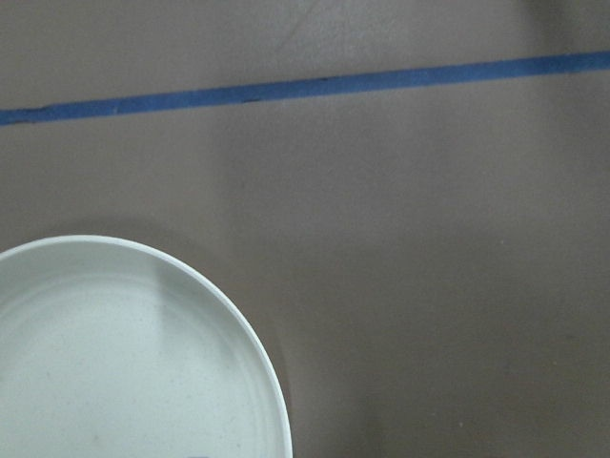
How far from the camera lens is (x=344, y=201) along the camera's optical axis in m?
0.23

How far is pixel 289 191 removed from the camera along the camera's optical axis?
0.767ft

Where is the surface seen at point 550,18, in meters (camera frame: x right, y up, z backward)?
(0.130, 0.111, -0.233)

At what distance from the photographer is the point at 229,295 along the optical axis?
23.1 centimetres

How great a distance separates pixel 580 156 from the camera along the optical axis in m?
0.22

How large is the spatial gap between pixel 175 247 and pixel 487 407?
6.99 inches

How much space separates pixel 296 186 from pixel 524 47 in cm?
14.1

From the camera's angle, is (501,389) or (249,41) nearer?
(501,389)

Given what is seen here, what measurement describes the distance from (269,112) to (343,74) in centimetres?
4.5

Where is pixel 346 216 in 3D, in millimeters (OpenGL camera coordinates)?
(21, 6, -230)

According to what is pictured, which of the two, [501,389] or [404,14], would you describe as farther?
[404,14]

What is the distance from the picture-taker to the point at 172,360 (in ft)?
0.75

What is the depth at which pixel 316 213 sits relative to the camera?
0.760 ft

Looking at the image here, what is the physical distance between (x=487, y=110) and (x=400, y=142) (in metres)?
0.05

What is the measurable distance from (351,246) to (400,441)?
99 mm

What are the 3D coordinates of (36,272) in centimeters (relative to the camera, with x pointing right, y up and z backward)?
(-13.5, -2.2, -22.0)

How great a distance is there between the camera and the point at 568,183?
0.733ft

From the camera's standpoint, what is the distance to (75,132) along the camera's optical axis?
0.809 ft

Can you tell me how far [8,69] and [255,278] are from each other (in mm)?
190

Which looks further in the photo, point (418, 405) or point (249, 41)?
point (249, 41)

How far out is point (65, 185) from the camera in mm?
244
